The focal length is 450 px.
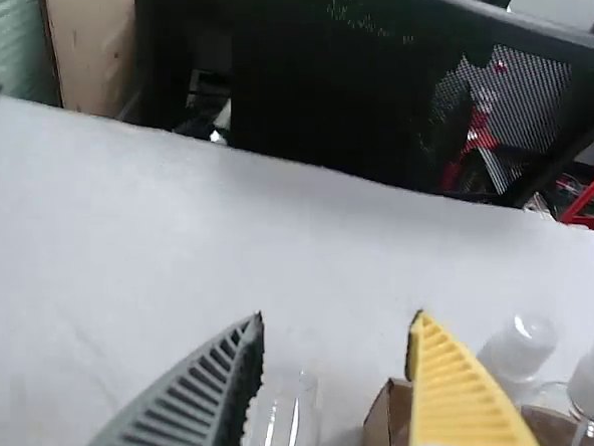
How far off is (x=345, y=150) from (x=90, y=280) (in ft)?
1.169

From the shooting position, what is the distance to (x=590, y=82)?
45.7 cm

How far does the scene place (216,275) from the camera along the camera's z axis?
0.339m

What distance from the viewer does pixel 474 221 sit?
0.461m

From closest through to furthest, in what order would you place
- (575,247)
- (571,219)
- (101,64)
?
(575,247), (101,64), (571,219)

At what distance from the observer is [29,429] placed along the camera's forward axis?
0.236 metres

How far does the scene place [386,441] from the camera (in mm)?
240

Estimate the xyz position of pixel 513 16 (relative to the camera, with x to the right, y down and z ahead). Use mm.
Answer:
(183, -175, 386)

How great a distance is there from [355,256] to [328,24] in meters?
0.229

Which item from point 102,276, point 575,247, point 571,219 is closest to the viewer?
point 102,276

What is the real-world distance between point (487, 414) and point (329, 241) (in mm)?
310

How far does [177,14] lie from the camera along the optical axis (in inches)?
69.68

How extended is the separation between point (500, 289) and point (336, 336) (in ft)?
0.545

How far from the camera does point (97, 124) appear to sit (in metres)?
0.452

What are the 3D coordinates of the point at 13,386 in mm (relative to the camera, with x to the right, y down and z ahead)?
(-157, 90, 251)

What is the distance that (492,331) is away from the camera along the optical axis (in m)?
0.353

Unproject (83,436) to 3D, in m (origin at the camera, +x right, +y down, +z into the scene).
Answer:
(-0.113, 0.113, 0.239)

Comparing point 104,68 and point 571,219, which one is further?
point 571,219

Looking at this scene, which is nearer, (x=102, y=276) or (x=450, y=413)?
(x=450, y=413)

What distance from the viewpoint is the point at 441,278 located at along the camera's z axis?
0.388m

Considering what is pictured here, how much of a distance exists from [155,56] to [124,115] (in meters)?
0.327

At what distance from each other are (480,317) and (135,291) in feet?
0.867

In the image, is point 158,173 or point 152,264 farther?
point 158,173
